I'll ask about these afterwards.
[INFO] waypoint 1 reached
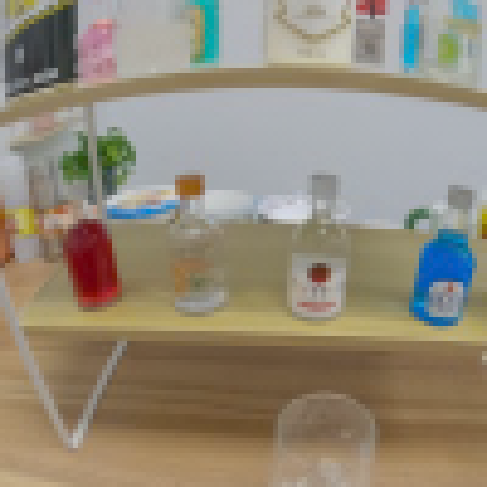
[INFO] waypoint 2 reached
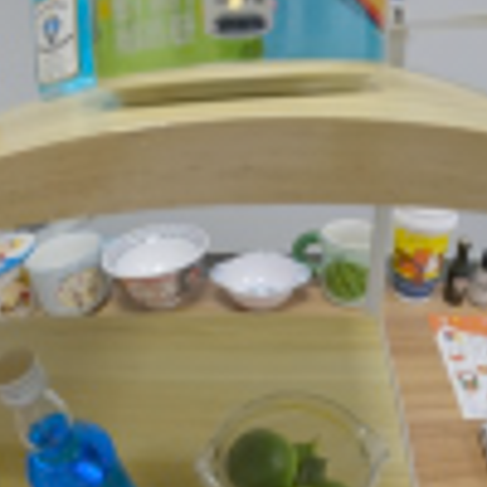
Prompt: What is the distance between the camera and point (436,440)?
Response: 353 millimetres

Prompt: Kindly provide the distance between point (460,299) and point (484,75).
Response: 1565 millimetres

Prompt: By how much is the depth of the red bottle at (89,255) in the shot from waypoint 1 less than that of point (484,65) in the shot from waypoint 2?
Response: 1278 millimetres

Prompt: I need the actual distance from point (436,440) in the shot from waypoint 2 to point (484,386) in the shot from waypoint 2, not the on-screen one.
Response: 108 millimetres

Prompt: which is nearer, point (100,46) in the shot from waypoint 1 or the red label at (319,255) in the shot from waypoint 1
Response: The red label at (319,255) in the shot from waypoint 1

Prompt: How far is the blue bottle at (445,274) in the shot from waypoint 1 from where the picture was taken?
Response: 262 millimetres

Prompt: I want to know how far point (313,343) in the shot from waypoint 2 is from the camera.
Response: 265 millimetres

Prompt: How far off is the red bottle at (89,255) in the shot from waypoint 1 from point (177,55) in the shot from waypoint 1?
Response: 153 millimetres

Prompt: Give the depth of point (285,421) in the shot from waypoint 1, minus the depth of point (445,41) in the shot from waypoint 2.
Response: -1326 millimetres

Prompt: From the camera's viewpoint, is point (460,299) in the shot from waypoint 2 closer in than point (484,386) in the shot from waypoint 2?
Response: No

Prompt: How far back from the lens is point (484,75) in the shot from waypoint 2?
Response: 1602 millimetres

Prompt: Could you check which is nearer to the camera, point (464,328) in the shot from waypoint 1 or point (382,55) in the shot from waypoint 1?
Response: Point (464,328) in the shot from waypoint 1

